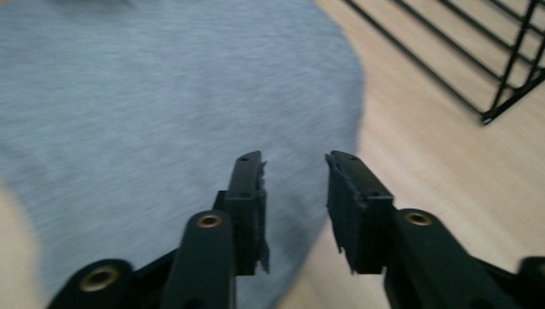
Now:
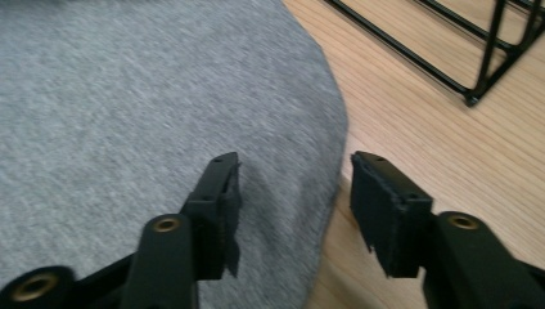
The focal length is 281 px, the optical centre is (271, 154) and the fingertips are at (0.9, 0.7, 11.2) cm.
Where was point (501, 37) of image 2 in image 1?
[510, 81]
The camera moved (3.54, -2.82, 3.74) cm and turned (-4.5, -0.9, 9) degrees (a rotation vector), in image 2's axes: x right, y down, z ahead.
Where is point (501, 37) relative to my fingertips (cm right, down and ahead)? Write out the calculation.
Match in image 1: (510, 81)
Lens distortion: small
Corrected for the turn = (510, 81) rotated by (4.5, 0.9, -9) degrees = (508, 17)
Shift in y = 17 - 37 = -20 px
Pixels from centre = 17 - 154 = -137 px
Depth = (focal length * move down - pixels from centre * move ahead) / shift = (281 * (-2.82) - (-137) * 3.74) / (-20) = (-792.42 - (-512.38)) / (-20) = -280.04 / (-20) = 14.0 cm
Right of the camera ≈ 11.6 cm
Down from the camera ≈ -5.9 cm
Offset = (right, down, depth) - fingertips = (11.6, -5.9, 14.0) - (0.9, 0.7, 11.2) = (10.7, -6.6, 2.8) cm
Between the fingers? no
